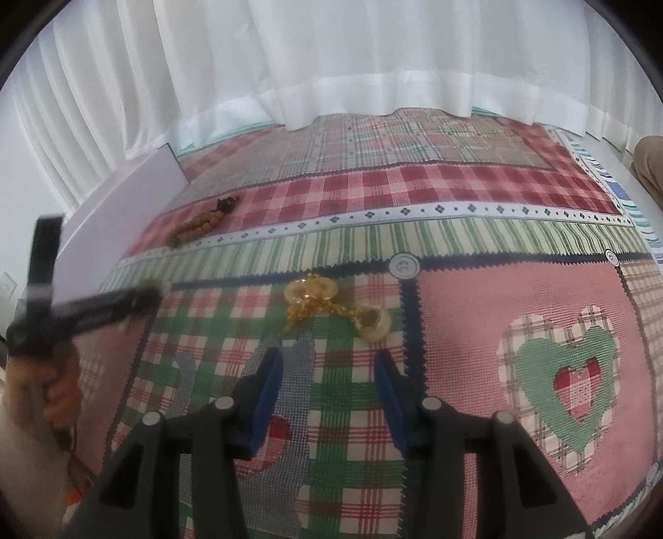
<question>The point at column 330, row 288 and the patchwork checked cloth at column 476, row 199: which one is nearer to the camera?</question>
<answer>point at column 330, row 288</answer>
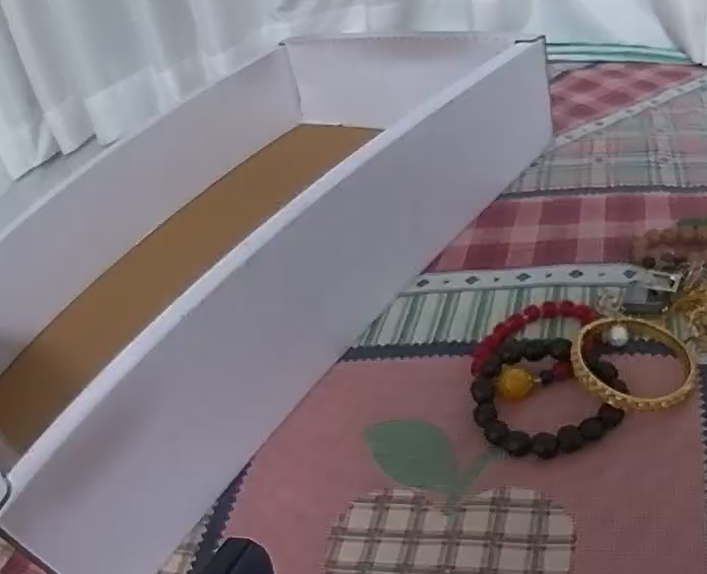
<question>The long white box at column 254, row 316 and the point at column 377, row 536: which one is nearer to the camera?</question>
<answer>point at column 377, row 536</answer>
